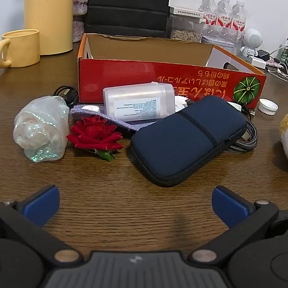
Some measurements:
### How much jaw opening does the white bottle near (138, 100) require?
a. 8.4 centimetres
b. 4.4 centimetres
b

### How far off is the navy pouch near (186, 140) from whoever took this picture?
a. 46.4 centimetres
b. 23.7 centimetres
b

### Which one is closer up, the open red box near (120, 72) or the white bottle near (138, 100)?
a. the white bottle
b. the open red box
a

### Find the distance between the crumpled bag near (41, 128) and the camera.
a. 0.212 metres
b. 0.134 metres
a

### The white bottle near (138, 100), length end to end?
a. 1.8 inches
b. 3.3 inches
b

